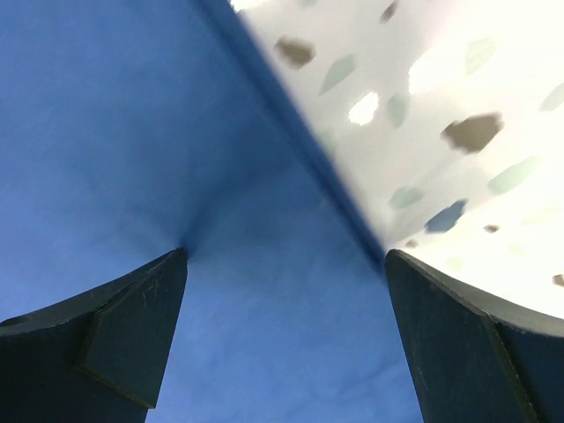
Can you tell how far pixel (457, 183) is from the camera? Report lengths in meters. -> 0.139 m from the camera.
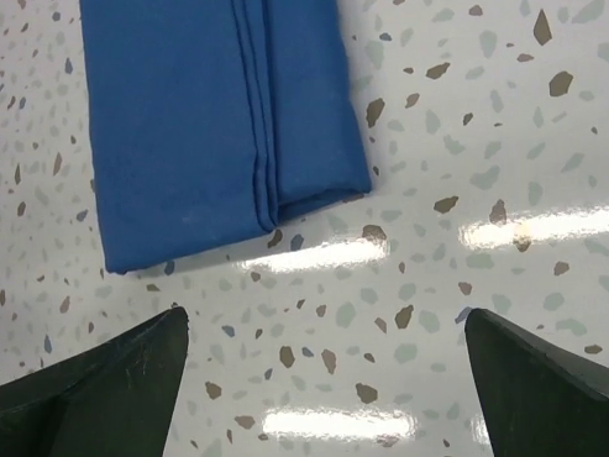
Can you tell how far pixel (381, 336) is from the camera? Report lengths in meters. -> 0.376 m from the camera.
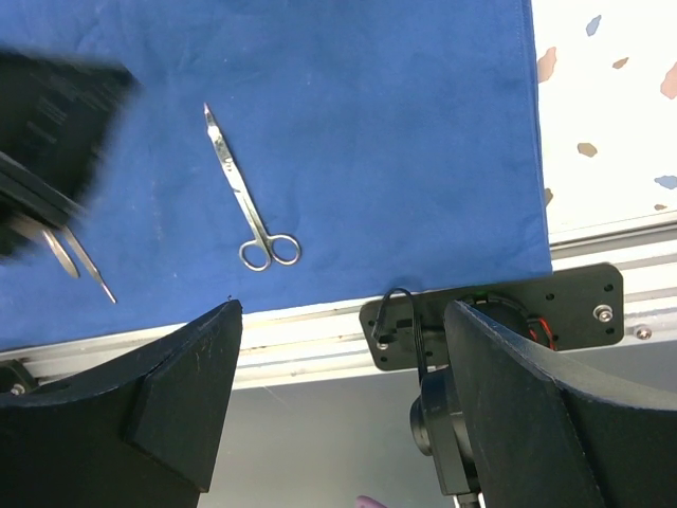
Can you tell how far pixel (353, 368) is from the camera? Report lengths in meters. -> 0.388 m from the camera.
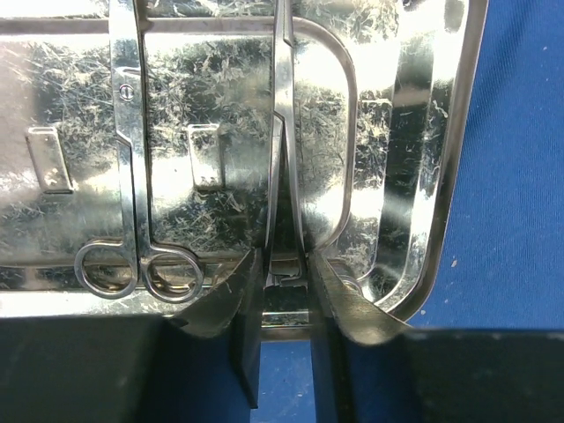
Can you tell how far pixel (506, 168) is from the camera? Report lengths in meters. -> 0.137 m from the camera.
